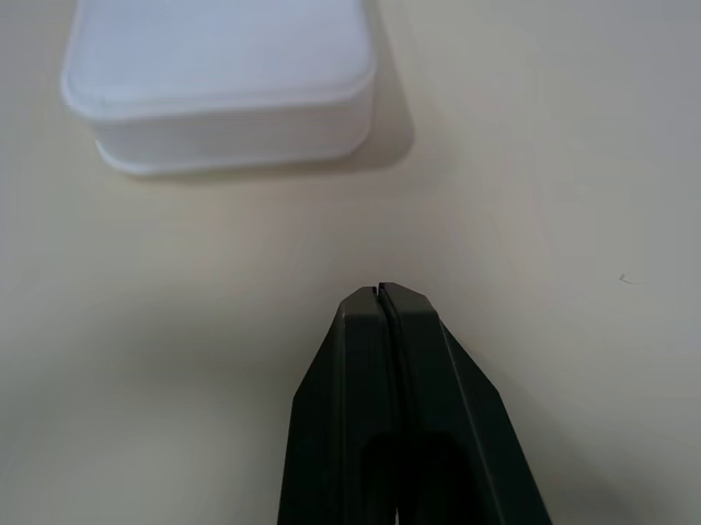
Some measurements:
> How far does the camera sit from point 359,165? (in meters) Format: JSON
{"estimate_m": 0.11}
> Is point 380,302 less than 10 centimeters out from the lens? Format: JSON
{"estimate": true}
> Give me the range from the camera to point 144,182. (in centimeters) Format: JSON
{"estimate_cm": 11}
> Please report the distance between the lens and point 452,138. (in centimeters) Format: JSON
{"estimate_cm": 12}
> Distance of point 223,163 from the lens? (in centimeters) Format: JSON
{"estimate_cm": 11}
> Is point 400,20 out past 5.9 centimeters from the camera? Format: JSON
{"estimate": true}
